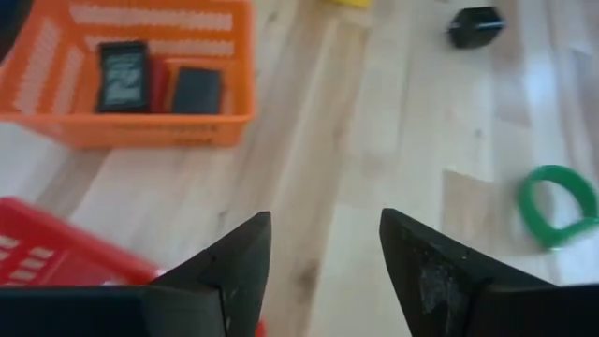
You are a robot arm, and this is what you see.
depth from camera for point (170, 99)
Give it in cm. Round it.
25 cm
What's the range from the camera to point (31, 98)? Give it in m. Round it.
0.20 m
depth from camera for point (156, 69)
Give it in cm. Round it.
24 cm
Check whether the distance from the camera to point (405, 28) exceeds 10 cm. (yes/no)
Yes
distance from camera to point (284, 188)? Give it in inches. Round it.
9 in
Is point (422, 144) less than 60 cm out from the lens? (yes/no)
Yes
